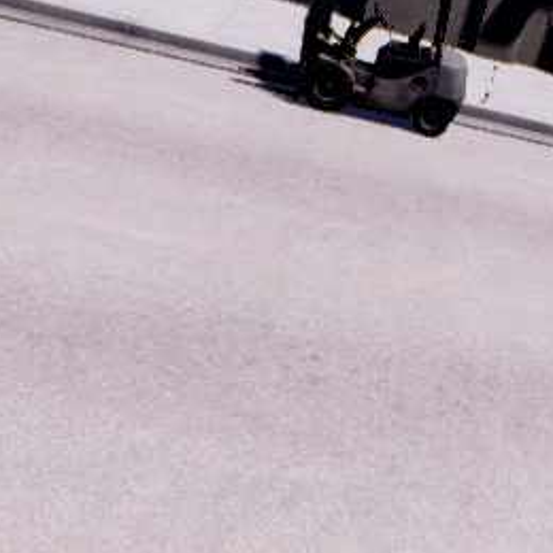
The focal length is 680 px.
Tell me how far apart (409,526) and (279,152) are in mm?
6062

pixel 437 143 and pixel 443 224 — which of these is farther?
pixel 437 143

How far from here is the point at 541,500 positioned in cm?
474

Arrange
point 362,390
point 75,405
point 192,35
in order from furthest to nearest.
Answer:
point 192,35, point 362,390, point 75,405

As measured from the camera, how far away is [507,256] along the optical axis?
7933 millimetres

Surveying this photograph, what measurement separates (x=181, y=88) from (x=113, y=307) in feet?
18.2

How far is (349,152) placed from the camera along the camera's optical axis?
9.86 metres

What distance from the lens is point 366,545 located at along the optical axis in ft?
14.2

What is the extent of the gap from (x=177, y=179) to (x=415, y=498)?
4963mm

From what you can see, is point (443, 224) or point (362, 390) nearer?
point (362, 390)

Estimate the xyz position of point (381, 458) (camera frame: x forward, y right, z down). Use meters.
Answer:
(4.97, 0.80, 1.37)

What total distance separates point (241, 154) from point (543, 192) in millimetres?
4442

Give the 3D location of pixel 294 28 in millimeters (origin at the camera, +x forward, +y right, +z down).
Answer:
(13889, 496, -4763)

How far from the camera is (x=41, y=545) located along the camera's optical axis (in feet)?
13.8

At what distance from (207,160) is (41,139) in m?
1.80

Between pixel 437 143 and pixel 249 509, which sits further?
pixel 437 143

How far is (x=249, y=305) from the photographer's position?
6.43 metres

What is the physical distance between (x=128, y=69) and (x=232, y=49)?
6.12 ft

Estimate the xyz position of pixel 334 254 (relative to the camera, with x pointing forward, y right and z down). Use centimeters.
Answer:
(741, 68, -23)

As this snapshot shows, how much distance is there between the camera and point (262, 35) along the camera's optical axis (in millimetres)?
13071

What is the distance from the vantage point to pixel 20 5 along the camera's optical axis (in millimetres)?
12265

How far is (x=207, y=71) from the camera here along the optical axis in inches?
460

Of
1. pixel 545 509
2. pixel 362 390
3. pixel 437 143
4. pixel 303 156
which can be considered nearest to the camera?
pixel 545 509
